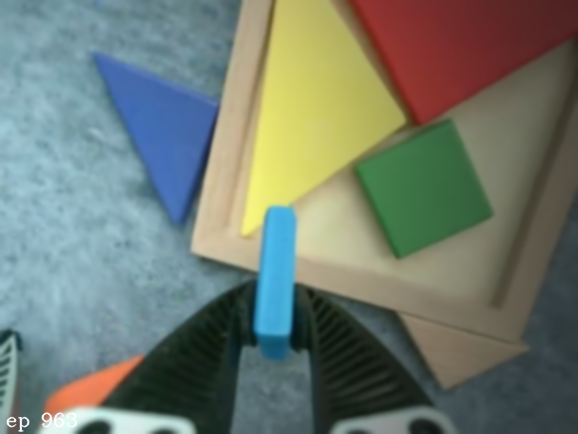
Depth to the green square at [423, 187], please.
~135 mm
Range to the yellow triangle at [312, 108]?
~134 mm
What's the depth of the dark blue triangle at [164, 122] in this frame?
~141 mm
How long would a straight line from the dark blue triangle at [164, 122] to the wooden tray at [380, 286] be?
~94 mm
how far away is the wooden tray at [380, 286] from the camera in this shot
~143 mm
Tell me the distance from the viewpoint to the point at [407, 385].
~85 mm
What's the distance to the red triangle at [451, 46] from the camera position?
~127 mm
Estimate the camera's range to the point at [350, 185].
~143 mm
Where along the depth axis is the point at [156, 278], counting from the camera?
~160 mm
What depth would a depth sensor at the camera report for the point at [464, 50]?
~127 mm
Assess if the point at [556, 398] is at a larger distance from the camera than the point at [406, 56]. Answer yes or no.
Yes
